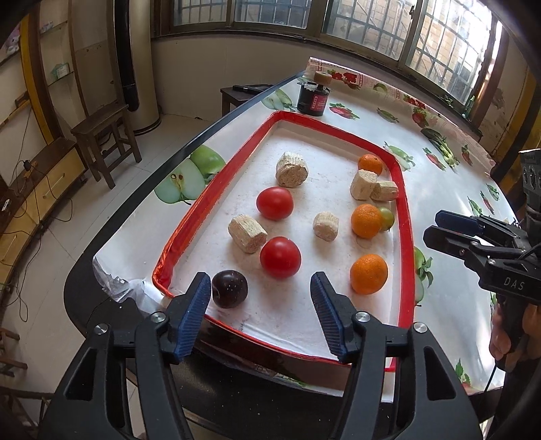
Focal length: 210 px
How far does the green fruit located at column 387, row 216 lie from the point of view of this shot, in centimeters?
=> 19.9 centimeters from the camera.
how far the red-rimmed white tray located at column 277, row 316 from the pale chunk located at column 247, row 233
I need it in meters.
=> Looks like 0.070 meters.
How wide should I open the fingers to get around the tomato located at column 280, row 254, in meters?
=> Around 0.031 meters across.
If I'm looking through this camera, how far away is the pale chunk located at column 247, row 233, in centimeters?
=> I'd estimate 16.4 centimeters.
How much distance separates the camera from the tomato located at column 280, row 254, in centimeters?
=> I'd estimate 14.7 centimeters.
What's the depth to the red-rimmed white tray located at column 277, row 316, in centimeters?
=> Looks like 15.0 centimeters.
